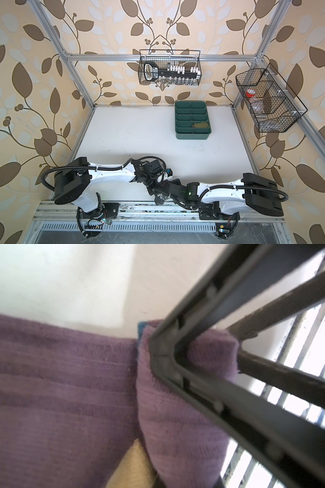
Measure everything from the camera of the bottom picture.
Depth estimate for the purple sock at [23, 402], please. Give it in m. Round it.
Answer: 0.09 m.
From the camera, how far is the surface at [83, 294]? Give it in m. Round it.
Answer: 0.08 m.
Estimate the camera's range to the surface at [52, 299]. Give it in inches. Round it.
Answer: 3 in.
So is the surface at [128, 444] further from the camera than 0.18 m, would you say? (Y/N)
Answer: N.
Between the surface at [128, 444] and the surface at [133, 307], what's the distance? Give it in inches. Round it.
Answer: 3 in.
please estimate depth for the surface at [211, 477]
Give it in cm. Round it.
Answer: 6 cm.
